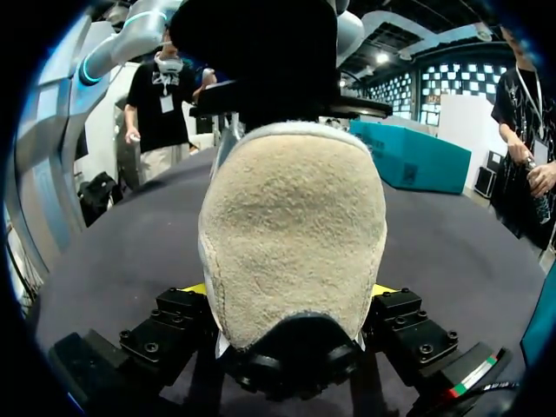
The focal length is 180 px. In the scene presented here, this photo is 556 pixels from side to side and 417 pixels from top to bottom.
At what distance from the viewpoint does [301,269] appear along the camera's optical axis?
0.180 feet

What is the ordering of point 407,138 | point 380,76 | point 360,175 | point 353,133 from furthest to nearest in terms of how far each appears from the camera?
point 380,76, point 353,133, point 407,138, point 360,175

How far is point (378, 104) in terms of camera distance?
9.4 cm

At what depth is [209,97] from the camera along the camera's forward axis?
0.09 meters

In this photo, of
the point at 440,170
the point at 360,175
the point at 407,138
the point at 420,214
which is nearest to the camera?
the point at 360,175

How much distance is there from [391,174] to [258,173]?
418 millimetres

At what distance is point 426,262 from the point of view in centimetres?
16.4

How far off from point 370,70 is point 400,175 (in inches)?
272.56

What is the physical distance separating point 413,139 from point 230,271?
424 mm

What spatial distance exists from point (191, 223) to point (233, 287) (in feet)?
0.68

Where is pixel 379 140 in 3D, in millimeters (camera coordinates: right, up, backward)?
(236, 194, -417)

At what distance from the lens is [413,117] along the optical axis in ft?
14.78

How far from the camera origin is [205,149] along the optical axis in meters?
0.78

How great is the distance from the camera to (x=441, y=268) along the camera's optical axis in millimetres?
152

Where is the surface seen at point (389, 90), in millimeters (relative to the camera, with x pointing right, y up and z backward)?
(3601, 4442, -4790)

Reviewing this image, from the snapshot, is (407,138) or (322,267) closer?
(322,267)

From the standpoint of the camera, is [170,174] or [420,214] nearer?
[420,214]

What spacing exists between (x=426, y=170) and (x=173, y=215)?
53.4 centimetres

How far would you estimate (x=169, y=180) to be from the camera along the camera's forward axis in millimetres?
398

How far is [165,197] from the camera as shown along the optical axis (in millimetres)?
303

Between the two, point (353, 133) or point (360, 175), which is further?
point (353, 133)

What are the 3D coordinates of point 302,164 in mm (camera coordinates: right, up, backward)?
(4, 14, -51)

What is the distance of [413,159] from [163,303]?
0.46 metres
